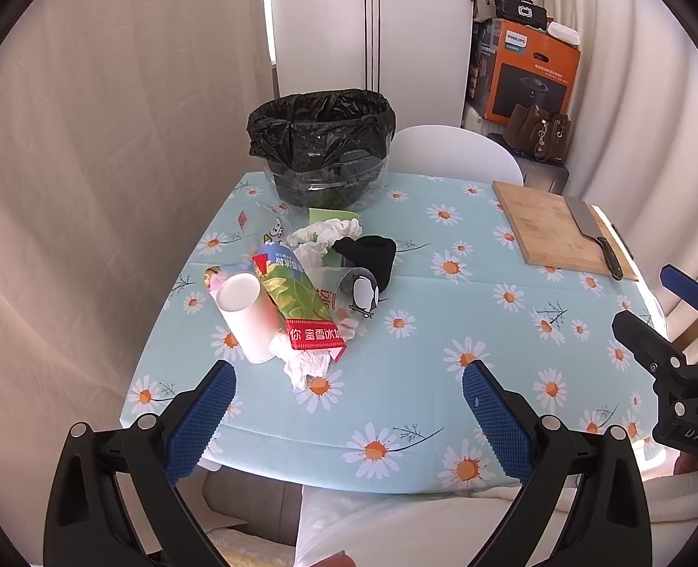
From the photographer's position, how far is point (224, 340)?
343mm

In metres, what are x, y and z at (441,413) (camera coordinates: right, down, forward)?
(0.103, 0.145, 0.280)

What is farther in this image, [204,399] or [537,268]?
[537,268]

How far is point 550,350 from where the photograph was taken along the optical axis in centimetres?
31.6

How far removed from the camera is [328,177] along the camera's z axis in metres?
0.407

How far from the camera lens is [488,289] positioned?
387mm

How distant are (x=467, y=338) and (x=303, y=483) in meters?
0.261

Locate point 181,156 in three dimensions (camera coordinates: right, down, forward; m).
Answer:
(-0.459, -0.347, 0.618)

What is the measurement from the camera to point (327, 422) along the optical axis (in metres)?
0.280

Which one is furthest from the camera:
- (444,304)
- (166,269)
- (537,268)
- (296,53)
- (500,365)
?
(296,53)

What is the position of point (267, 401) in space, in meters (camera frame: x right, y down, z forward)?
(-0.093, 0.135, 0.293)

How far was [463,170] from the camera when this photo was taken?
0.648m

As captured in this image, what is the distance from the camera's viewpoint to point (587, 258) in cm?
40.4

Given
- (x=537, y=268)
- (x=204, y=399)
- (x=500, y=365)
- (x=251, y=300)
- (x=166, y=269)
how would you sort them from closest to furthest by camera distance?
(x=204, y=399) < (x=251, y=300) < (x=500, y=365) < (x=537, y=268) < (x=166, y=269)

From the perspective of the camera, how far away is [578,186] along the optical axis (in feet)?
2.921

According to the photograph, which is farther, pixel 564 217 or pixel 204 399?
pixel 564 217

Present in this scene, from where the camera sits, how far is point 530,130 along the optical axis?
2.797ft

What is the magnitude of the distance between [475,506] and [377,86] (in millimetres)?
1570

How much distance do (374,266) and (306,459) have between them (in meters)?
0.236

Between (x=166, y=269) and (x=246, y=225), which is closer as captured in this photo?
(x=246, y=225)

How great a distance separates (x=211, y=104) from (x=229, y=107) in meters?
0.121

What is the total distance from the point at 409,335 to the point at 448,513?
21.8 centimetres

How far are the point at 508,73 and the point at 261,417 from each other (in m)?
1.410
